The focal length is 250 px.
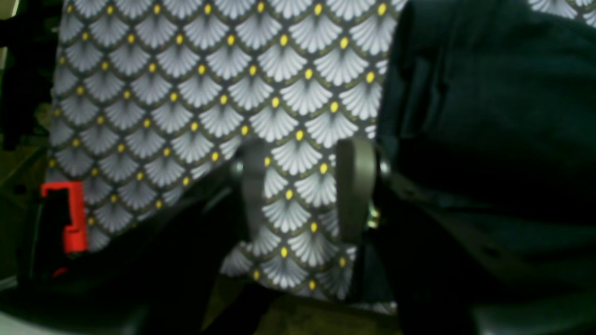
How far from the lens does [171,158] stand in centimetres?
18.4

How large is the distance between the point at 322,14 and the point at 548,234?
18.3 cm

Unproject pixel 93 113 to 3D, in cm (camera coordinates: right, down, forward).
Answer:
(-16.2, -4.4, 19.4)

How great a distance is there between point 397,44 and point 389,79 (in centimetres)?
2.1

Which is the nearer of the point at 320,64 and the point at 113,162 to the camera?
the point at 320,64

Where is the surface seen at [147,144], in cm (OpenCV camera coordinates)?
(-11.5, -1.9, 18.7)

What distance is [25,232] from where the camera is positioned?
0.567 feet

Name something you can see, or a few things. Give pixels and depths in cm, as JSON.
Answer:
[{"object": "T-shirt", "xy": [489, 116], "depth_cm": 14.1}]

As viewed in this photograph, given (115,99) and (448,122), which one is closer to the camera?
(448,122)

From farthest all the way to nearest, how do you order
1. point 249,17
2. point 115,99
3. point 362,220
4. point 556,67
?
1. point 115,99
2. point 249,17
3. point 556,67
4. point 362,220

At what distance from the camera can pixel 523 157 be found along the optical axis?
0.13m

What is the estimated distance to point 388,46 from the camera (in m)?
0.15

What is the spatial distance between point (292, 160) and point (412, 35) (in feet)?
0.34

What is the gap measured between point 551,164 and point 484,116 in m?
0.04

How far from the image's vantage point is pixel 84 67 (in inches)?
7.62

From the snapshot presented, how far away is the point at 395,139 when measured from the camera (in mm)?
152

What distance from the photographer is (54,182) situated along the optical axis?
0.671 ft

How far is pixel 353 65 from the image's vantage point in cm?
15.7
